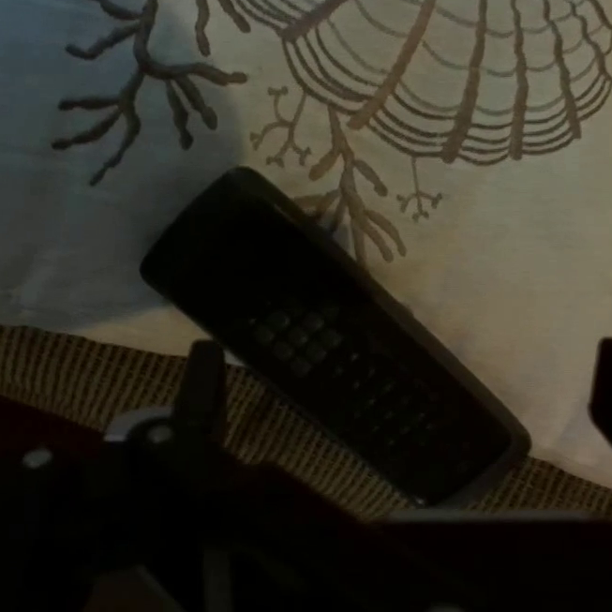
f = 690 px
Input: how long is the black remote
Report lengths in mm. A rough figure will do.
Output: 152
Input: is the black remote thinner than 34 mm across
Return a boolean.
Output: False
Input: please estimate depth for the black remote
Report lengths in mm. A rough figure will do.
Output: 228
